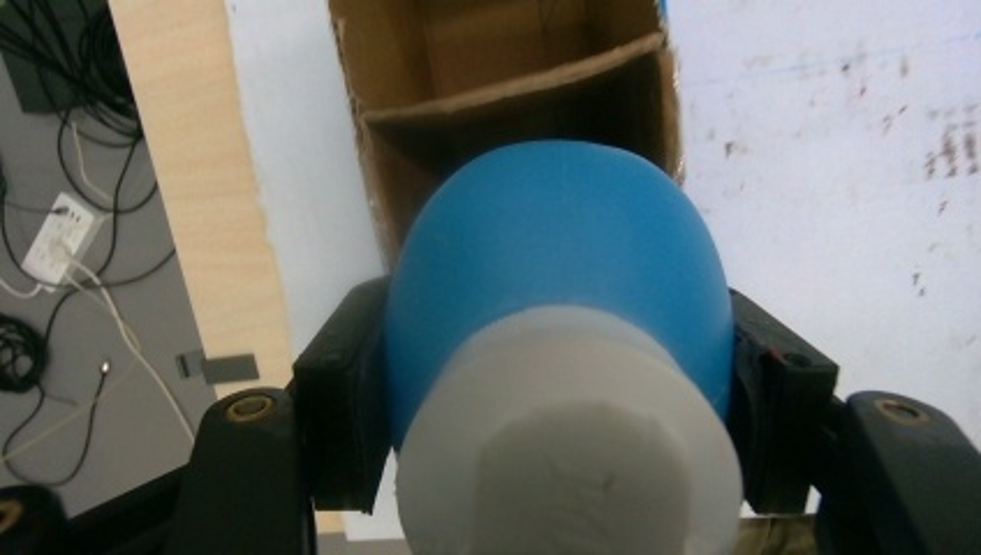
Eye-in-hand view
Compute the position of the white power strip relative to the camera in cm. Axis convention: x right, y down, z forward.
Answer:
(-90.7, -11.1, 107.5)
